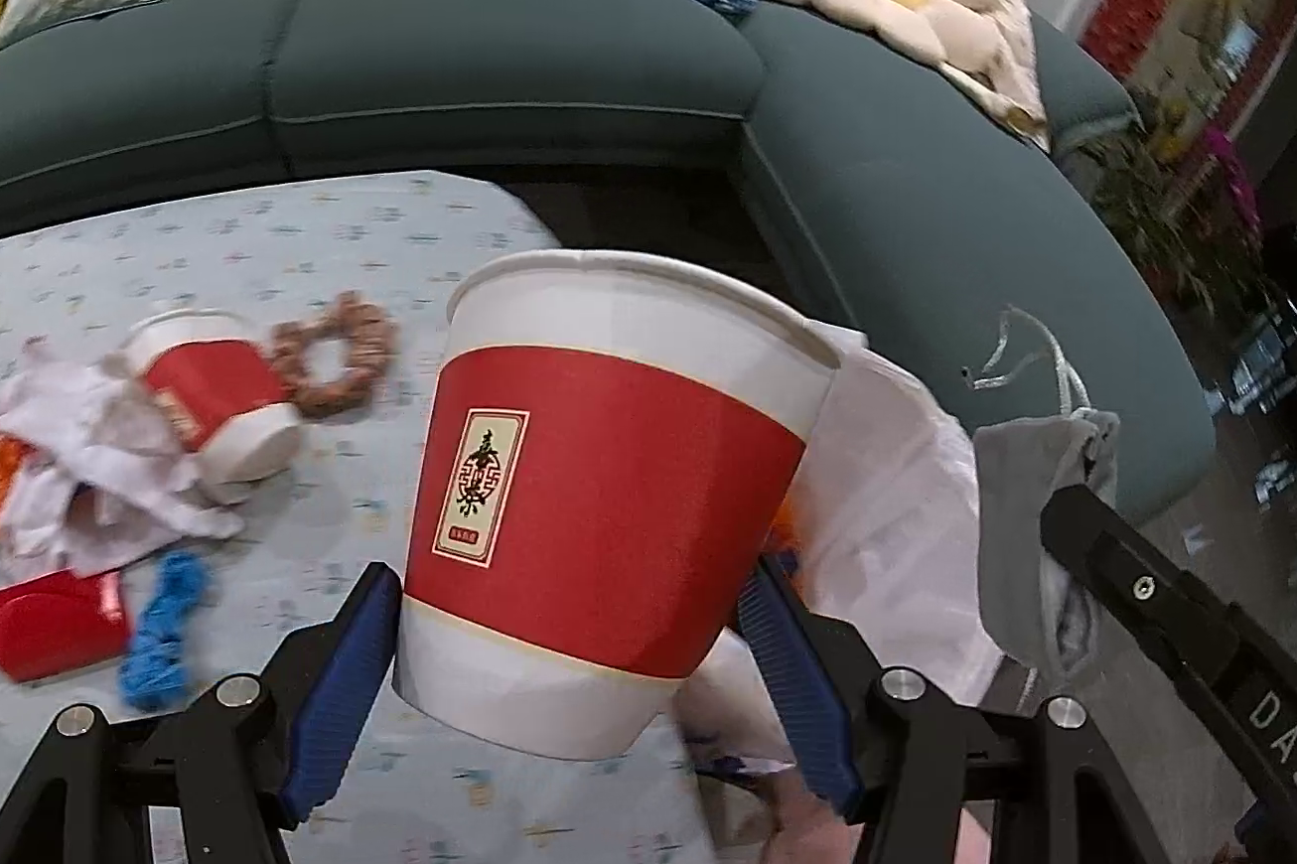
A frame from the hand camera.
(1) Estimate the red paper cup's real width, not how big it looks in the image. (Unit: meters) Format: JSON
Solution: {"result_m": 0.066}
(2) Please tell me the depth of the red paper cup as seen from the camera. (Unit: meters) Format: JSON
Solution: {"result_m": 0.096}
